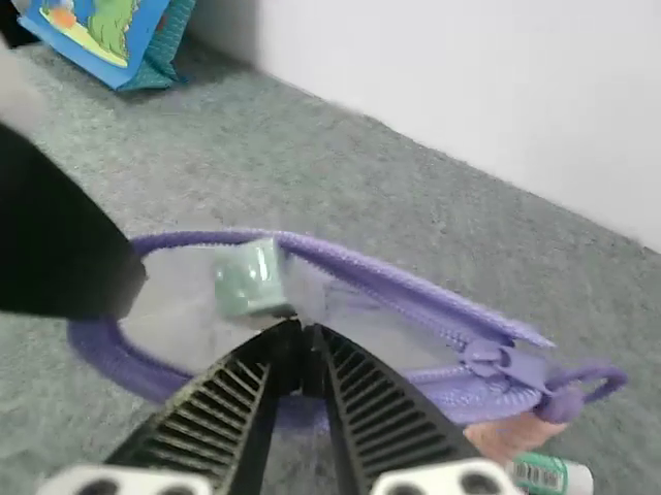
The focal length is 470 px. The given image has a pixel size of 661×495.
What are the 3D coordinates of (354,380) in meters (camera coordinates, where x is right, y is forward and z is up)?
(0.007, 0.108, -0.032)

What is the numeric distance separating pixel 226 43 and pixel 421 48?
271 millimetres

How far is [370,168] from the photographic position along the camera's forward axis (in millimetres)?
429

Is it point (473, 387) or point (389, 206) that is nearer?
point (473, 387)

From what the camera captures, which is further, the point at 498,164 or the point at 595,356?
the point at 498,164

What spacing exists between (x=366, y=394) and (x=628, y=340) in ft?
0.943

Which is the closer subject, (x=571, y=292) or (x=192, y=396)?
(x=192, y=396)

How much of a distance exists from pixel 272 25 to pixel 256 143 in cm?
17.5

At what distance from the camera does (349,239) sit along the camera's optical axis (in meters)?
0.366

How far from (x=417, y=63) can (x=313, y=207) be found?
0.598 feet

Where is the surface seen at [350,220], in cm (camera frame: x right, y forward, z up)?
(2.1, 38.1, 1.8)

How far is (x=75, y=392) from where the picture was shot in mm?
263

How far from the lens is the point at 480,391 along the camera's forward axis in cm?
14.3

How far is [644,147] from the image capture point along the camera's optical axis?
14.62 inches

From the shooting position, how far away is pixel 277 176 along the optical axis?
41.5cm

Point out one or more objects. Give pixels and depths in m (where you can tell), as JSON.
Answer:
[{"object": "slider", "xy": [484, 361], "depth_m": 0.146}, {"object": "pale green block", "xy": [249, 279]}]

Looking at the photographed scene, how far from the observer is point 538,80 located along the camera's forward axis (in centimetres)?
39.4

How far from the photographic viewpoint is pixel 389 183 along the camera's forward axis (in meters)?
0.415
